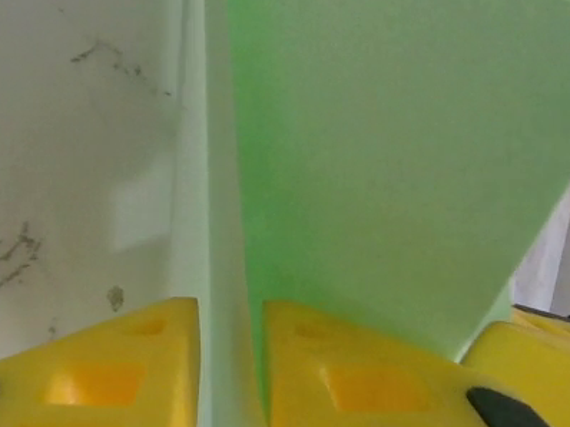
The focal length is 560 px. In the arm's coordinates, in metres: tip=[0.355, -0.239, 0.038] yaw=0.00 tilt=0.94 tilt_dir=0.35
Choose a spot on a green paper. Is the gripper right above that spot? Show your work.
Green paper: pixel (426, 95)
Where the gripper would land: (125, 282)
Gap right in the picture ≈ 0.019 m
Gap up in the picture ≈ 0.040 m
Picture right, in the arm's axes = (cos(yaw), sin(yaw)) = (cos(0.00), sin(0.00)) = (1.000, 0.000)
Picture up, in the arm's axes = (-sin(yaw), cos(yaw)) = (0.000, 1.000)
Move = gap right × picture right + gap up × picture up = 0.019 × (1.000, 0.000) + 0.040 × (0.000, 1.000) = (0.019, 0.040) m
New position = tip + move = (0.355, -0.239) + (0.019, 0.040) = (0.374, -0.199) m
Length of the move = √(0.019² + 0.040²) = 0.044 m
Lined up (within 0.02 m)? 0.044 ≥ 0.02, so no
